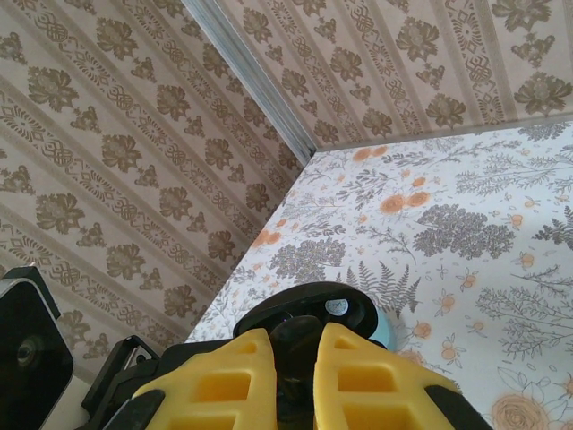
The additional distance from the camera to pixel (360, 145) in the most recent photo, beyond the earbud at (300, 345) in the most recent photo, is 67 cm.
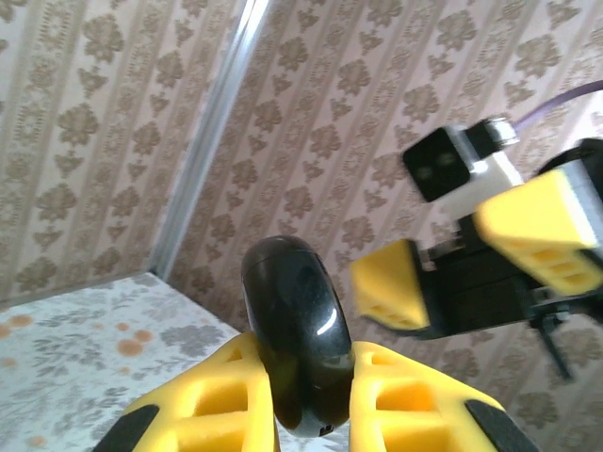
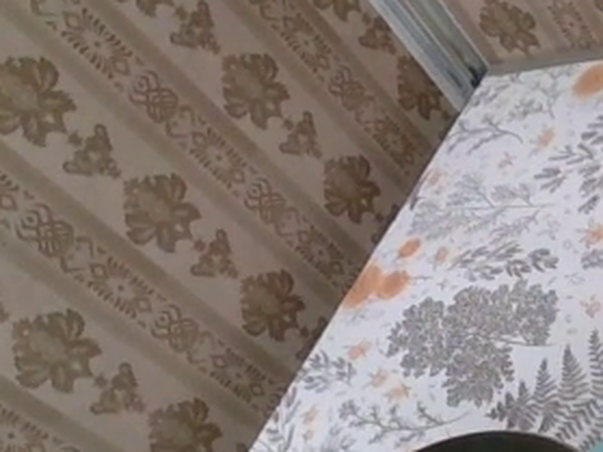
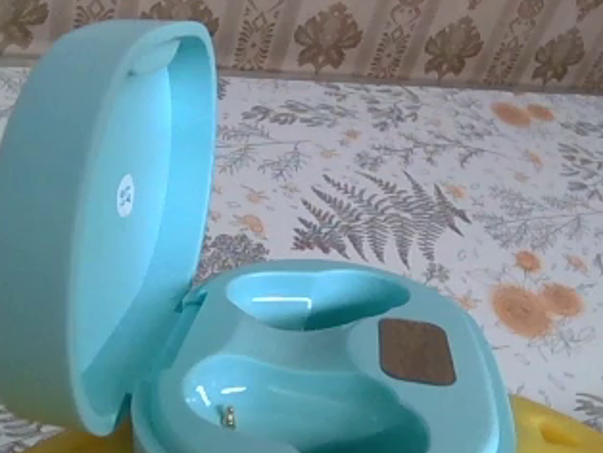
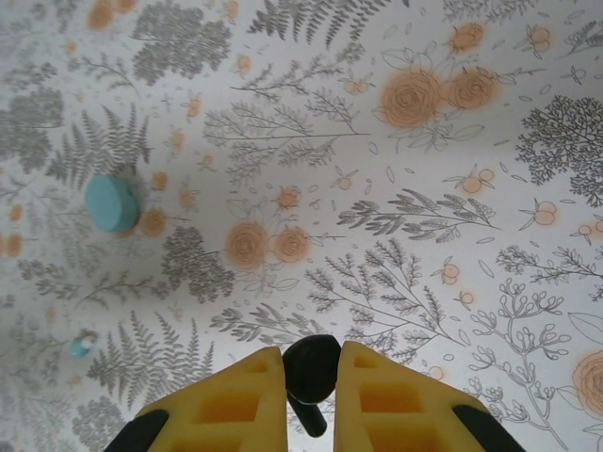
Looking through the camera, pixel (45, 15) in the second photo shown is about 46 cm away.
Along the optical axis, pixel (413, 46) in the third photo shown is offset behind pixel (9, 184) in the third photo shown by 20 cm.
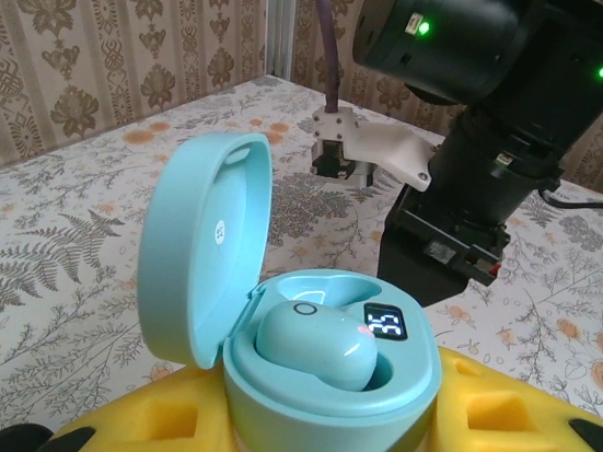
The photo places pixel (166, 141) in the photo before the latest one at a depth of 36 cm.
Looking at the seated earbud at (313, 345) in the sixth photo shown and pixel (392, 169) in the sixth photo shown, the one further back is pixel (392, 169) in the sixth photo shown.
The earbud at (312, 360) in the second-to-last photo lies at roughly 9 cm from the camera.
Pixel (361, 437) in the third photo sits 61 cm from the camera.
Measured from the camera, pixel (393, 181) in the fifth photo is 27 cm away.
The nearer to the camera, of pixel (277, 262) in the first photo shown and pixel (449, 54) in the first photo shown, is pixel (449, 54) in the first photo shown.
